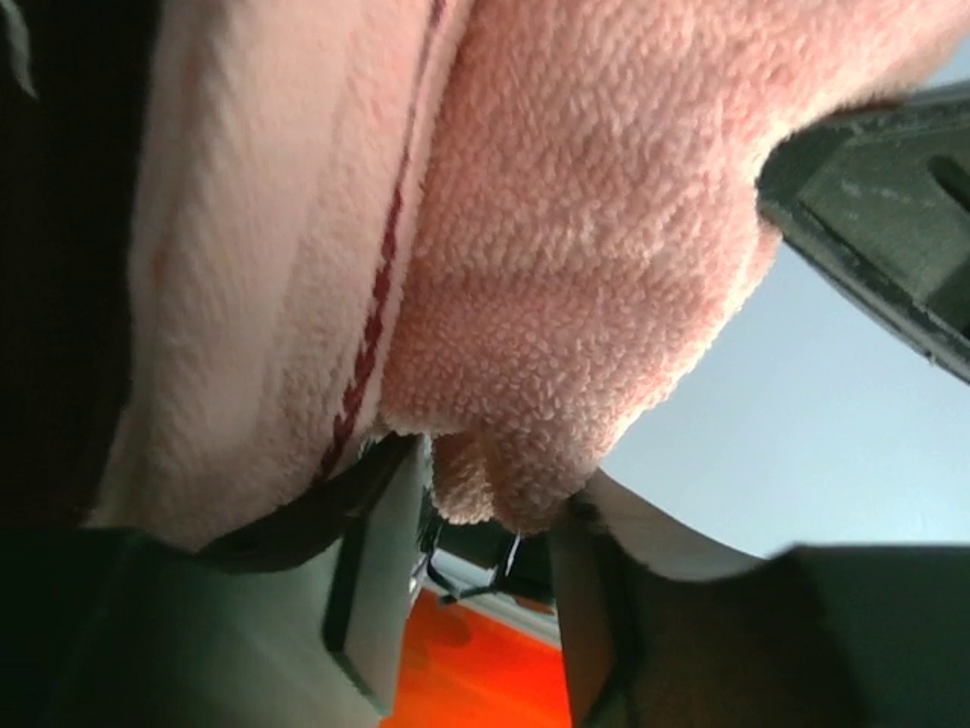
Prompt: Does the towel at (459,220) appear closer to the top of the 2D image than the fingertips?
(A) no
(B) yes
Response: (B) yes

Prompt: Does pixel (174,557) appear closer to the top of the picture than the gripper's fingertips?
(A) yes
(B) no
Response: (B) no

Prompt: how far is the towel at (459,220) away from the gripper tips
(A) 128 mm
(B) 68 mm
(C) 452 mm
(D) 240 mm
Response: (B) 68 mm

